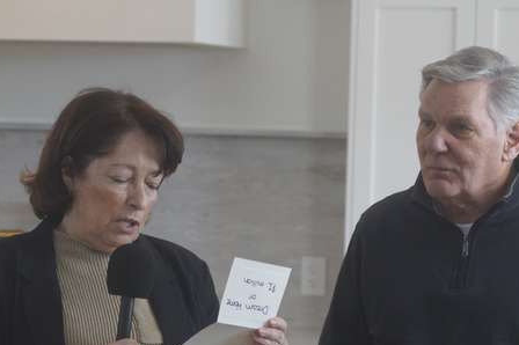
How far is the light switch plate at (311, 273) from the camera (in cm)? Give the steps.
Edges: (313, 256), (313, 296)
Physical size ≈ 14.9 cm
Size in pixels = 296 - 256 = 40 px
Focal length ≈ 1280 px
Distance = focal length · physical size / size in pixels = 1280 · 14.9 / 40 = 476.8 cm
